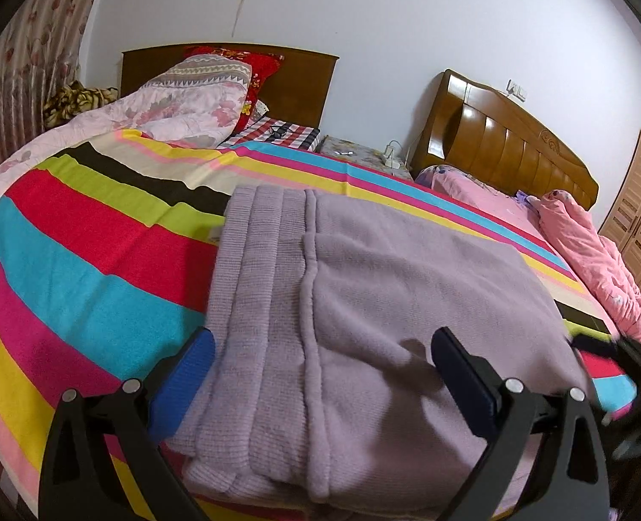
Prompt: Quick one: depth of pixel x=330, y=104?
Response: 131.3 centimeters

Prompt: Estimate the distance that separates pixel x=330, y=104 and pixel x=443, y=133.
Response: 66.8 centimeters

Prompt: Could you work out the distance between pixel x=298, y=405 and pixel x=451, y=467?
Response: 6.5 centimeters

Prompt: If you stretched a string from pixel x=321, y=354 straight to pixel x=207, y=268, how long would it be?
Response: 12.2 centimeters

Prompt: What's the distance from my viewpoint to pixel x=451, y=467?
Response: 6.8 centimeters

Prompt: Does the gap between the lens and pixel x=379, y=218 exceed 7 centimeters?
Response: Yes

